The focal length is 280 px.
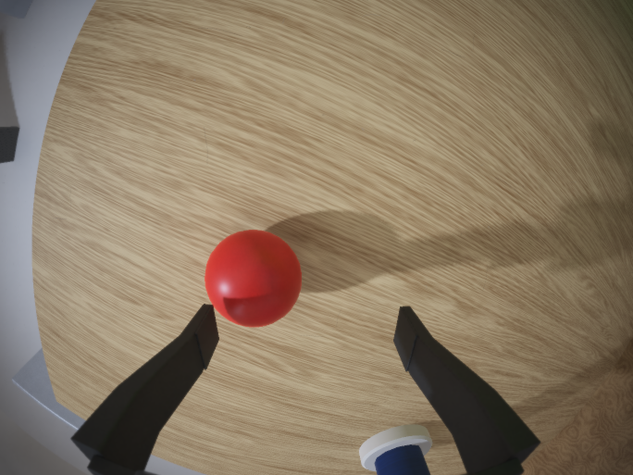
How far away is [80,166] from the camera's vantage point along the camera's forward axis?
15.2cm

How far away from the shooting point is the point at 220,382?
8.49 inches

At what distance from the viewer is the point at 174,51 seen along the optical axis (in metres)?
0.14

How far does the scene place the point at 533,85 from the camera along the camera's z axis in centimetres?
15.6

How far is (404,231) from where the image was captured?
0.18m

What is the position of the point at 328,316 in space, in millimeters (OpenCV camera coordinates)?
(9, 59, 200)

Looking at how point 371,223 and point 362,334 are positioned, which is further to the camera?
point 362,334

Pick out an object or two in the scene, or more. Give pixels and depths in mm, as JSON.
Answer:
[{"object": "ball", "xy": [253, 278], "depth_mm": 129}]

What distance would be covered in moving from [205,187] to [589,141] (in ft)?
1.18

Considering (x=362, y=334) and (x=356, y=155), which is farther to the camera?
(x=362, y=334)

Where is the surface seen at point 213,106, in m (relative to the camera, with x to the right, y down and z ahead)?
(-0.064, -0.082, 0.152)

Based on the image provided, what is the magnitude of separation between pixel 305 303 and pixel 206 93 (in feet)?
0.52

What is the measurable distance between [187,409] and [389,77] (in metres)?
0.34

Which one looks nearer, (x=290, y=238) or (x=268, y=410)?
(x=290, y=238)

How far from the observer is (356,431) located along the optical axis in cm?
25.0

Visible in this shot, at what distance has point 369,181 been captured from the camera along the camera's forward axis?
173 mm

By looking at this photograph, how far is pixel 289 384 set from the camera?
22.0 cm

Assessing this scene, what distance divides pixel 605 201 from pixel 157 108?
445 millimetres
